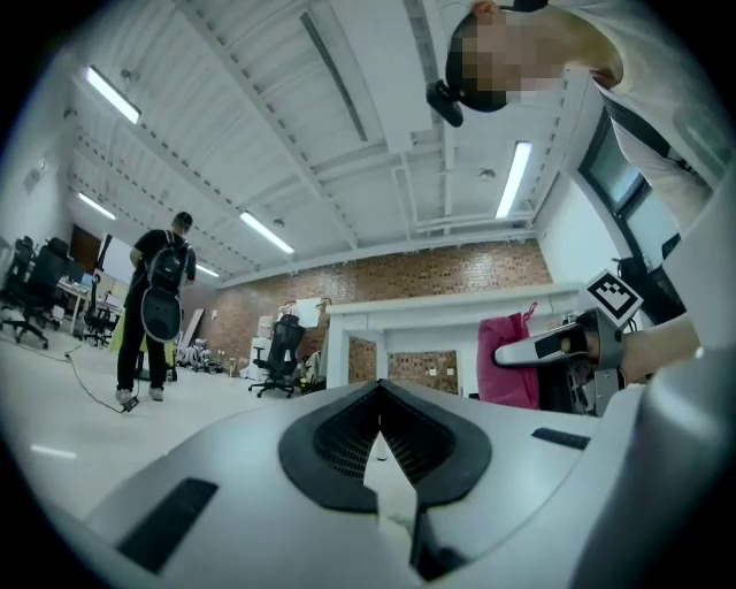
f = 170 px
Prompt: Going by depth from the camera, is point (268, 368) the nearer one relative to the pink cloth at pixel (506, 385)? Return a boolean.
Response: False

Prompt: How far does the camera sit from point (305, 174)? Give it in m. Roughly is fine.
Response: Approximately 1.9 metres.

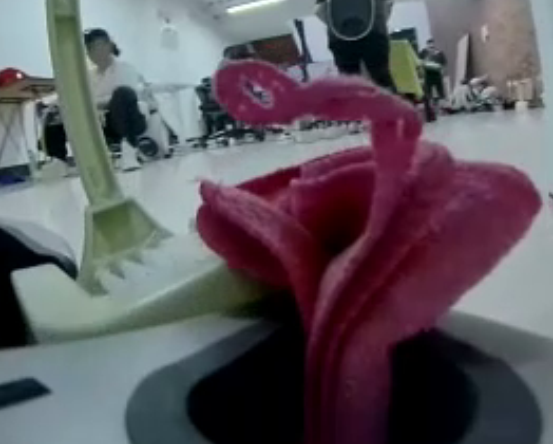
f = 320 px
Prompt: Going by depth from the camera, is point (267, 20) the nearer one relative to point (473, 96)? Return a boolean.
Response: False

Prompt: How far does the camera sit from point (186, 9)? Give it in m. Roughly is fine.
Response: Approximately 4.9 metres.

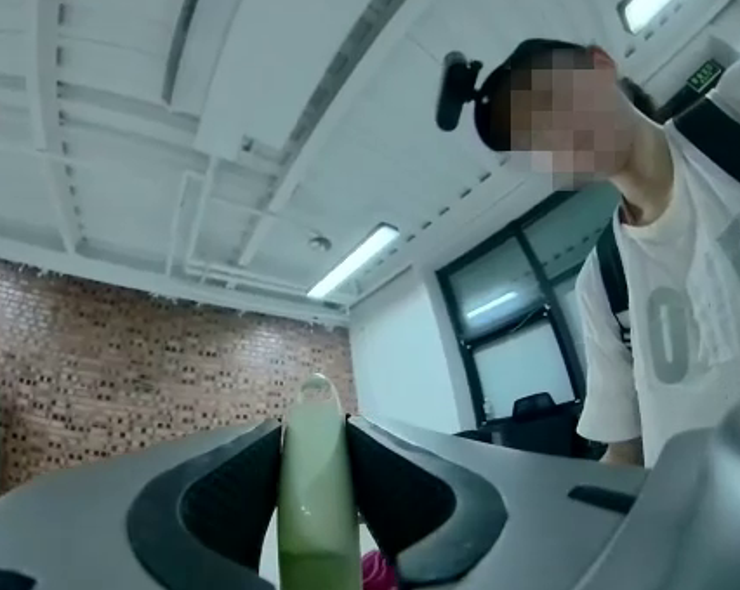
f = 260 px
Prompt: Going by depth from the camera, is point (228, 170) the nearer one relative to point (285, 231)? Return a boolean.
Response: True

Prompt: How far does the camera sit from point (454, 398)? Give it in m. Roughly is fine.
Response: Approximately 2.3 metres.

